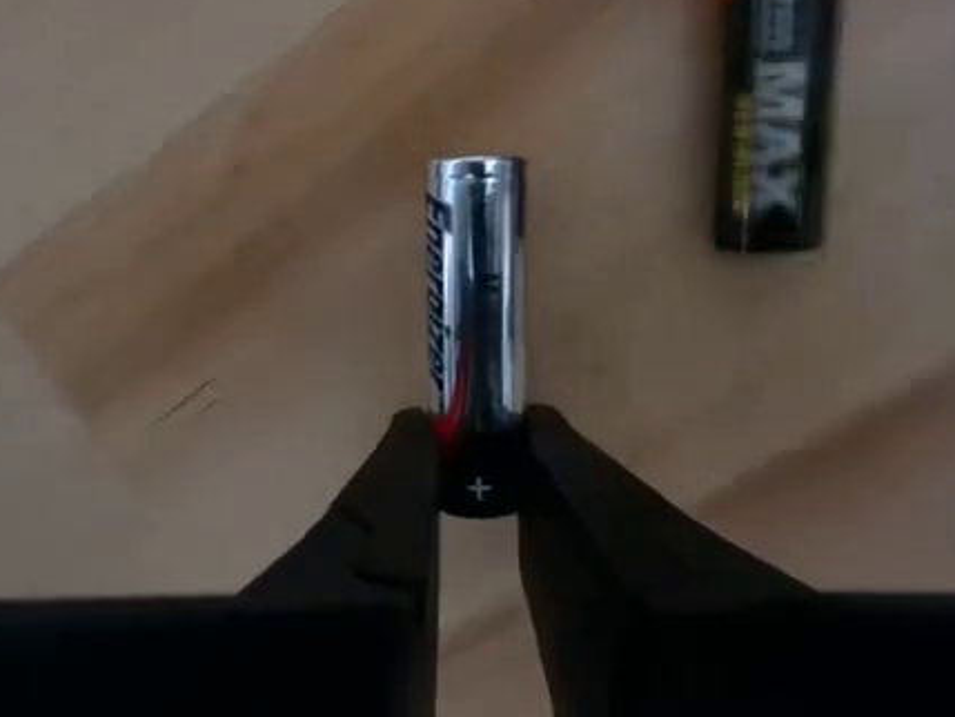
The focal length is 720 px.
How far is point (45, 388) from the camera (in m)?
0.12
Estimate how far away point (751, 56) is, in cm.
9.5
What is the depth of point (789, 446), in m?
0.12
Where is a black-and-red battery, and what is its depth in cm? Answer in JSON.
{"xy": [786, 81], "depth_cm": 9.4}
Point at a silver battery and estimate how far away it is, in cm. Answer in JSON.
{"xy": [477, 270], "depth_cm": 9.9}
